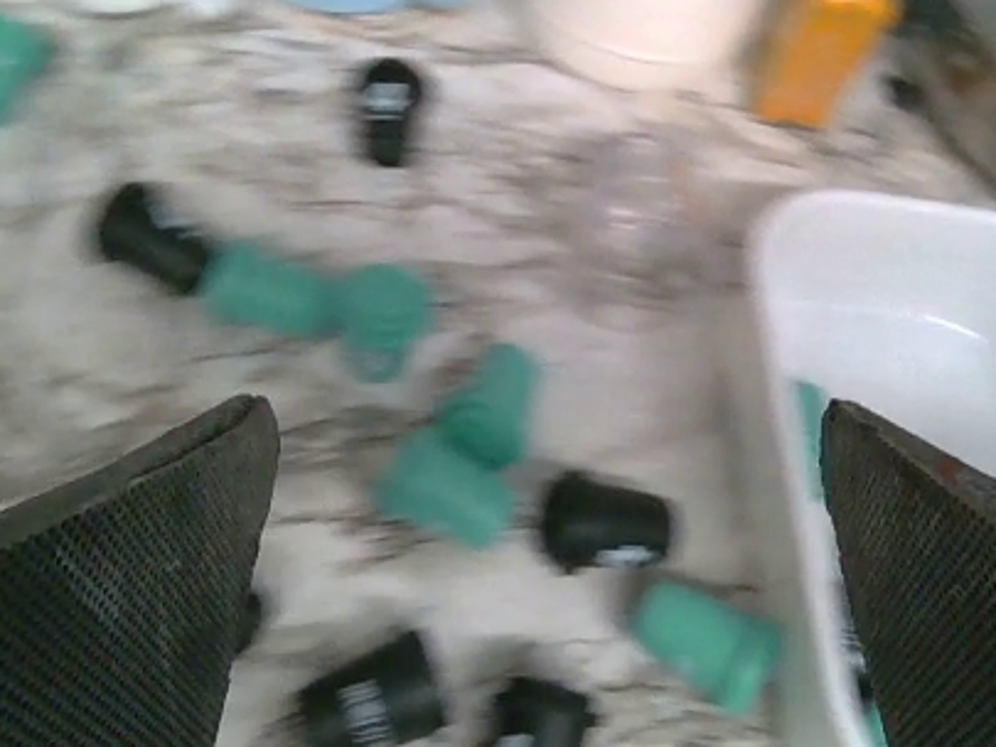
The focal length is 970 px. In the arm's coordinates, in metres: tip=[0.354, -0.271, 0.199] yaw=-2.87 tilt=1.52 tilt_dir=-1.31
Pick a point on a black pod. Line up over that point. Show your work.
Black pod: pixel (596, 522)
Where the gripper would land: (402, 694)
Error right in the image ≈ 0.059 m
Error up in the image ≈ 0.058 m
Image right, in the arm's axes = (cos(yaw), sin(yaw)) = (cos(-2.87), sin(-2.87)) = (-0.963, -0.268)
Image up, in the arm's axes = (-sin(yaw), cos(yaw)) = (0.268, -0.963)
Move = error right · image right + error up · image up = 0.059 · (-0.963, -0.268) + 0.058 · (0.268, -0.963) = (-0.041, -0.072) m
New position = tip + move = (0.354, -0.271) + (-0.041, -0.072) = (0.313, -0.343) m
Distance to move = √((-0.041)² + (-0.072)²) = 0.083 m
Already lined up (within 0.02 m)? 0.083 ≥ 0.02, so no
